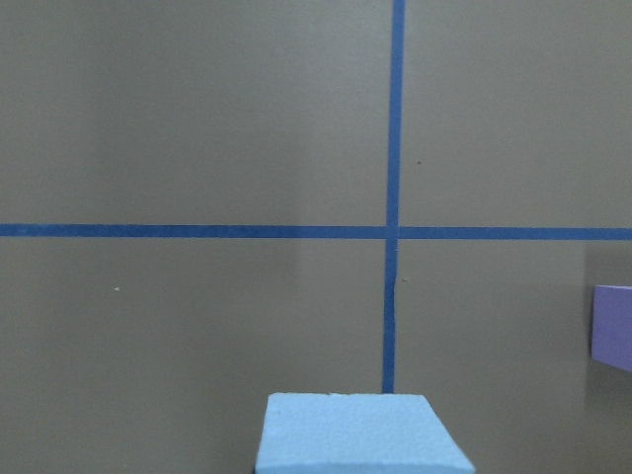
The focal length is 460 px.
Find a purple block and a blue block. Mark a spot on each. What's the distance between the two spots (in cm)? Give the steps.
Purple block: pixel (613, 300), depth ≈ 34.9 cm
Blue block: pixel (367, 434), depth ≈ 10.9 cm
Difference across the image ≈ 21.6 cm
Depth difference = 34.9 − 10.9 = 24.0 cm
Distance = √(difference across the image² + depth difference²) = √(21.6² + 24.0²) = 32.3 cm
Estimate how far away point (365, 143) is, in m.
0.365
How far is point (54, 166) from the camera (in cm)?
34.9
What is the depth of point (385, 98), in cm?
36.7
